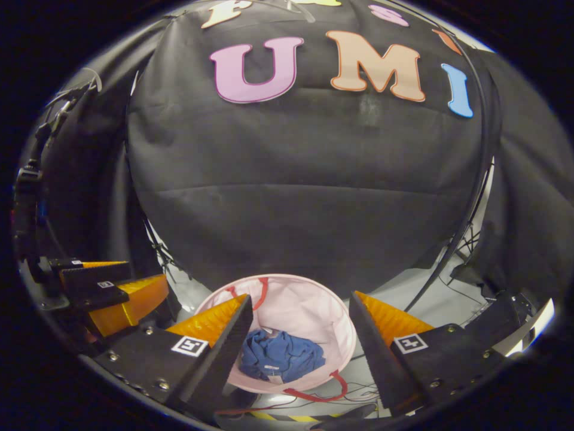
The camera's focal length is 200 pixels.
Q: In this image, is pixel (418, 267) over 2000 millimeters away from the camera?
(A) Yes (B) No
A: (B)
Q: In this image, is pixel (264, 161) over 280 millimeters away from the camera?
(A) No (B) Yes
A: (B)
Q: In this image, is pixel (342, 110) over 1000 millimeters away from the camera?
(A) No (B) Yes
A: (A)
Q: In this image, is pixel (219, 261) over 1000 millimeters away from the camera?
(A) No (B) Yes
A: (A)
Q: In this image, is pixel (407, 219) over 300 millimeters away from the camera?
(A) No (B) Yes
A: (B)
